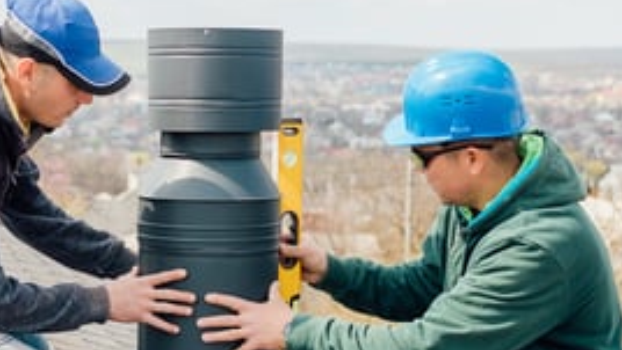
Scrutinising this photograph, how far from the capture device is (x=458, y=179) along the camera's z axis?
12.8ft

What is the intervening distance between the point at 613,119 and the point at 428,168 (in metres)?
42.2

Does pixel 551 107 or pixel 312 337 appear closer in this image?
pixel 312 337

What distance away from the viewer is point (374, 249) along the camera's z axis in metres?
33.0

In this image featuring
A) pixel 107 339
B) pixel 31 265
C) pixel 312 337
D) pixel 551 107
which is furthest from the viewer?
pixel 551 107

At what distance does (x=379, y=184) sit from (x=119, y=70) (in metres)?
30.4

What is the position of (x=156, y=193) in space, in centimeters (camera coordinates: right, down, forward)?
(-44, 5, 371)

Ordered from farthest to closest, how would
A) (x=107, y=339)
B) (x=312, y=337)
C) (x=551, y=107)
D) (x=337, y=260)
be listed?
(x=551, y=107), (x=107, y=339), (x=337, y=260), (x=312, y=337)

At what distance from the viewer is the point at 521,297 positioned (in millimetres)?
3653

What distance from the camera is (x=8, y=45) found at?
3.56m

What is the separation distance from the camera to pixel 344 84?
23.9 m

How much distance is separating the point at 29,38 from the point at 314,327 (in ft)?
3.72

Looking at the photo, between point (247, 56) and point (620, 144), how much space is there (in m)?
37.1

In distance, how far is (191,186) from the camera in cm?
369

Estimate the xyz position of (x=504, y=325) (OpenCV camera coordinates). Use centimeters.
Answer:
(54, 42, 365)

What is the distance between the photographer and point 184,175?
3.71 metres

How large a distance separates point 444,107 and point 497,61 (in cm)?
20

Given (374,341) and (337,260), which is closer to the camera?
(374,341)

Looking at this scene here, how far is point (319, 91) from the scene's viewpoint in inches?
1163

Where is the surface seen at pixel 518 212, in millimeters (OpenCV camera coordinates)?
(598, 108, 3798)

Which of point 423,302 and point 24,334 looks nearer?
point 24,334

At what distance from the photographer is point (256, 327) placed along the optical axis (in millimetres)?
3686

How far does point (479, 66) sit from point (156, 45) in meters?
0.93
